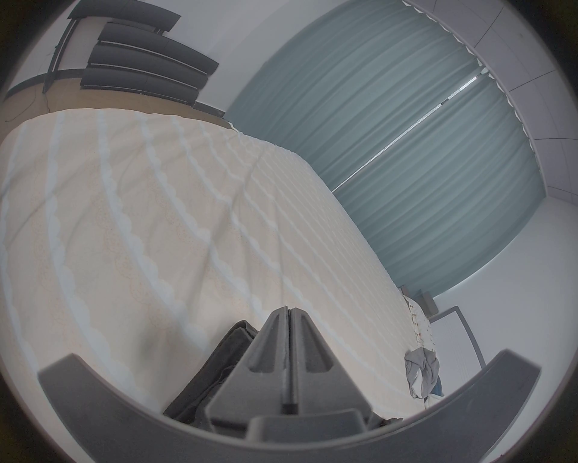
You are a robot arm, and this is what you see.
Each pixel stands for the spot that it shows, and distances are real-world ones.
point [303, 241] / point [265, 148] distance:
17.0 inches
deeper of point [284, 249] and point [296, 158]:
point [296, 158]
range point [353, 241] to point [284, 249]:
22.3 inches
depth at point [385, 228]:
54.0 inches
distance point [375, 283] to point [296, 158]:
33.8 inches
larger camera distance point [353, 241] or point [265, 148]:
point [353, 241]
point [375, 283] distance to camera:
26.2 inches
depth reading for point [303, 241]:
14.6 inches
